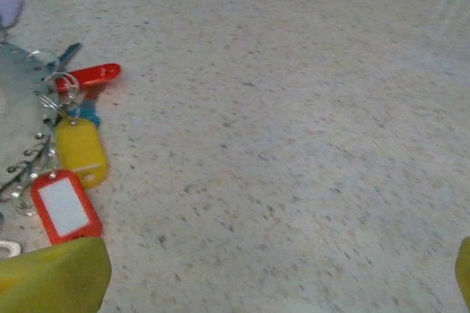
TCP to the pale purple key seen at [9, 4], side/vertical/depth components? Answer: Left 21.8 centimeters, up 3.5 centimeters, forward 22.5 centimeters.
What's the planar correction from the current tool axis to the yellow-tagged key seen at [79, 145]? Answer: Left 11.4 centimeters, down 2.6 centimeters.
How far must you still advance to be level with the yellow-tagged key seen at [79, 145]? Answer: 10.4 centimeters.
